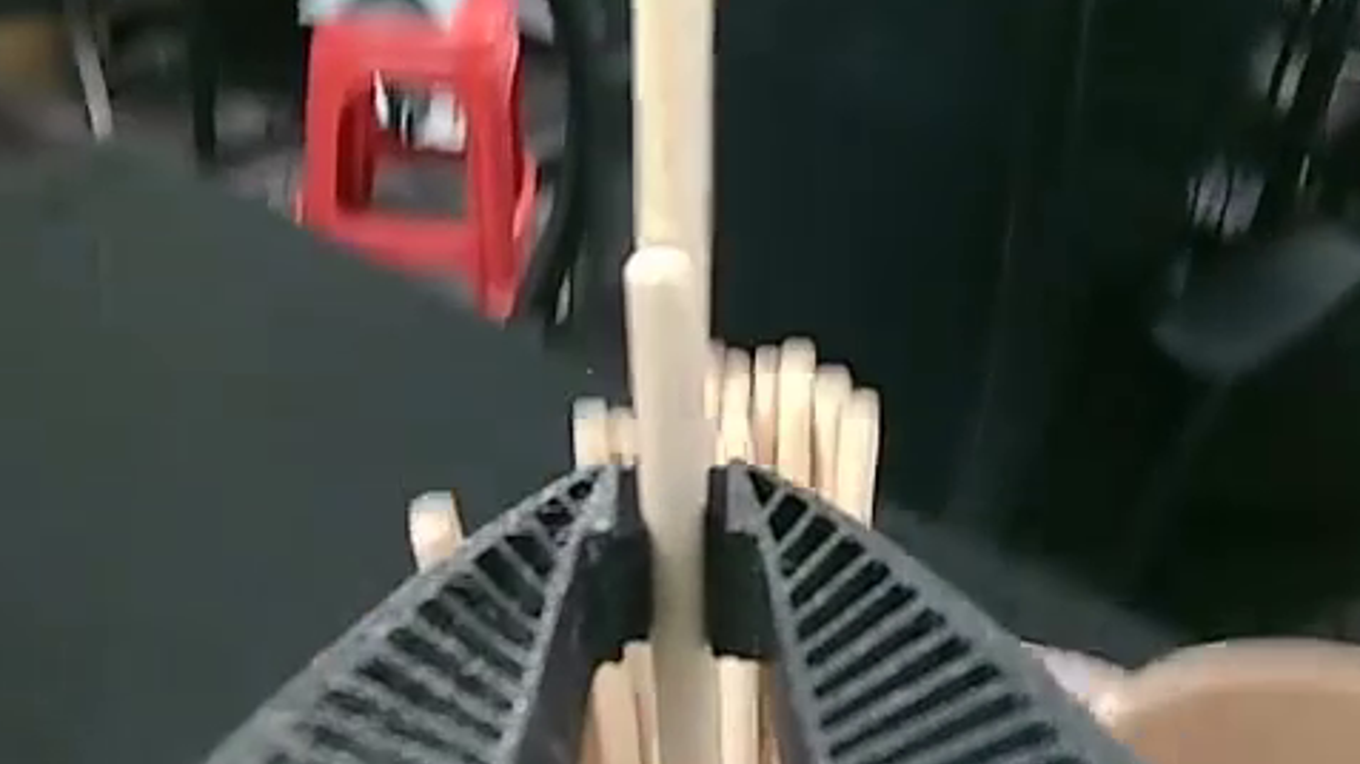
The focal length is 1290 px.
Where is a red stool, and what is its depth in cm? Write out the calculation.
Pixel: (469, 55)
Edge pixels: (306, 132), (525, 149)
Apparent size = sqrt((525 - 306)^2 + (149 - 132)^2) = 220 px
Real size: about 23.1 cm
Distance = focal length * real size / apparent size = 1290 * 23.1 / 220 = 135.5 cm
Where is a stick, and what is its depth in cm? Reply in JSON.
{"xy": [660, 283], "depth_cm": 12.0}
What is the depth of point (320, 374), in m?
0.468
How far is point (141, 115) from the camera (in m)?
1.854
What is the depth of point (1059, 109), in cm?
59.3
